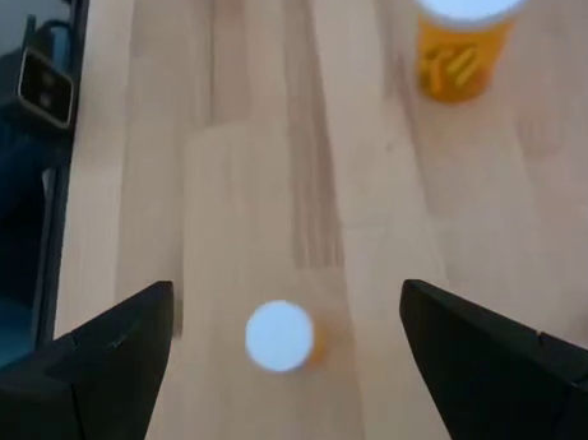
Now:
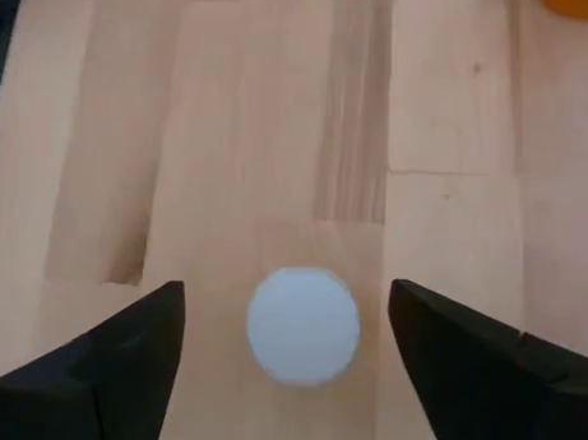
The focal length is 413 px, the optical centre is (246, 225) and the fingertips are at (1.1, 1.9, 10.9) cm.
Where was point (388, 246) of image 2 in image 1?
[349, 281]
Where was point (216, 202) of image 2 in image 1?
[226, 266]
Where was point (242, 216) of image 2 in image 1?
[245, 273]
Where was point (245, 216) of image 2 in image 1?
[247, 273]
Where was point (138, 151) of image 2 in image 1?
[168, 236]
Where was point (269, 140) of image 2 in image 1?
[257, 219]
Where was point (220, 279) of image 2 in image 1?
[236, 320]
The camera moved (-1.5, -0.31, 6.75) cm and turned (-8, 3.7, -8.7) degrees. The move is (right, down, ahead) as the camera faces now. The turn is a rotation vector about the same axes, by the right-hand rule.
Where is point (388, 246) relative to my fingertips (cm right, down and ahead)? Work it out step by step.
In image 1: (349, 281)
Lens distortion: small
Without the rotation = (349, 281) rotated by (8, -3.7, 8.7) degrees = (315, 235)
Disparity in x = 315 − 388 = -73 px
Pixels from centre = 315 − 246 = 69 px
Depth = (focal length × move right − pixels from centre × move ahead) / disparity = (413 × (-1.5) − 69 × 6.75) / (-73) = (-619.5 − 465.75) / (-73) = -1085.25 / (-73) = 14.9 cm
Right of the camera = (x − centre x) × depth / focal length = (388 − 246) × 14.9 / 413 = 5.1 cm
Down from the camera = (y − centre y) × depth / focal length = (246 − 225) × 14.9 / 413 = 0.8 cm
Offset = (right, down, depth) − fingertips = (5.1, 0.8, 14.9) − (1.1, 1.9, 10.9) = (4.0, -1.1, 4.0) cm
Between the fingers? no
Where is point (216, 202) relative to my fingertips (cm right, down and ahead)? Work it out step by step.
In image 1: (226, 266)
Lens distortion: small
Without the rotation = (226, 266) rotated by (8, -3.7, 8.7) degrees = (198, 203)
Disparity in x = 198 − 216 = -18 px
Pixels from centre = 198 − 246 = -48 px
Depth = (focal length × move right − pixels from centre × move ahead) / disparity = (413 × (-1.5) − (-48) × 6.75) / (-18) = (-619.5 − (-324)) / (-18) = -295.5 / (-18) = 16.4 cm
Right of the camera = (x − centre x) × depth / focal length = (216 − 246) × 16.4 / 413 = -1.2 cm
Down from the camera = (y − centre y) × depth / focal length = (202 − 225) × 16.4 / 413 = -0.9 cm
Offset = (right, down, depth) − fingertips = (-1.2, -0.9, 16.4) − (1.1, 1.9, 10.9) = (-2.3, -2.8, 5.5) cm
Between the fingers? no
